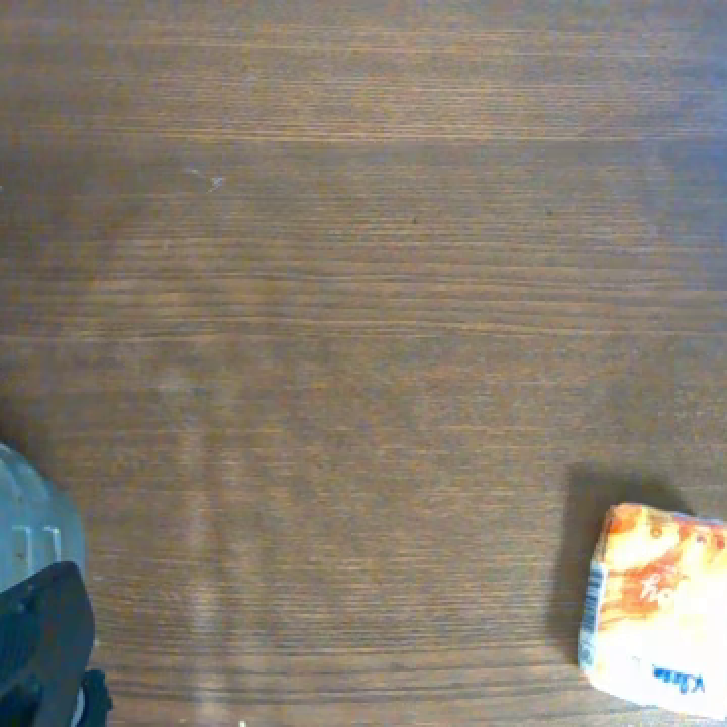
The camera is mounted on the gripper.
You point straight at the orange packet after moving 0.097 metres right and 0.145 metres down.
To grasp the printed barcode at pixel (x=592, y=596), the jaws have to slide right.
To be level with the orange packet, the gripper must still advance 0.119 metres.
